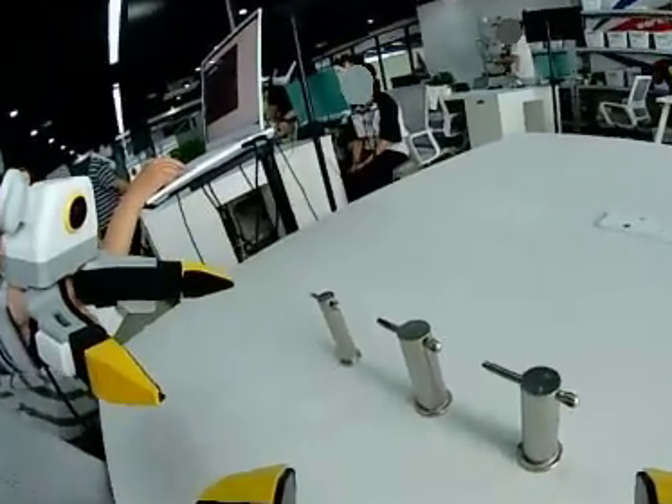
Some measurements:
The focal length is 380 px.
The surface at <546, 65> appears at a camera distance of 345.0 cm.
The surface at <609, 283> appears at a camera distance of 27.9 cm.
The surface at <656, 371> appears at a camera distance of 17.8 cm.
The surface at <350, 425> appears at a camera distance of 24.1 cm.
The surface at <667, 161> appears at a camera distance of 54.8 cm.
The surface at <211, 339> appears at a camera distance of 41.6 cm.
